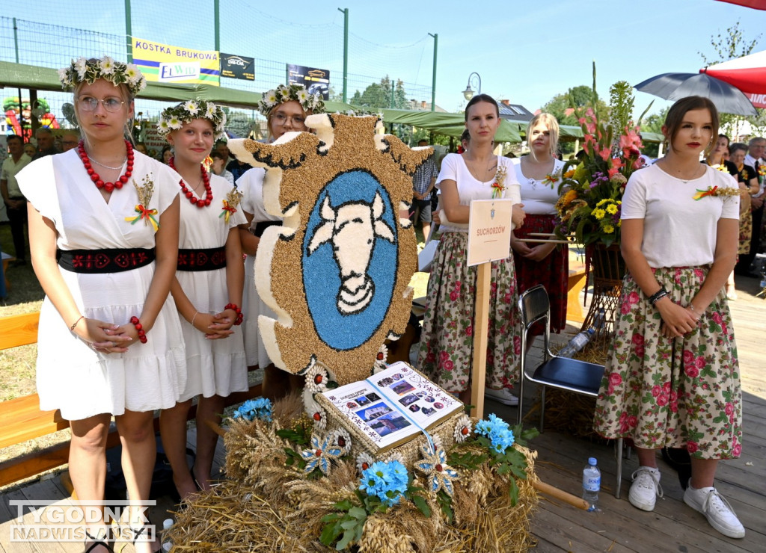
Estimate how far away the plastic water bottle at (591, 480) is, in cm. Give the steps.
Opposite edges: (591, 457), (591, 511)
Real size: about 23.6 cm
Apparent size = 511 - 457 = 54 px
Focal length: about 520 px
Depth = focal length * real size / apparent size = 520 * 23.6 / 54 = 227.3 cm
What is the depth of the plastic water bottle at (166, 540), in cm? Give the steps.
Opposite edges: (168, 518), (166, 552)
Real size: about 12.4 cm
Apparent size = sqrt((168 - 166)^2 + (552 - 518)^2) = 34 px
Depth = focal length * real size / apparent size = 520 * 12.4 / 34 = 189.6 cm
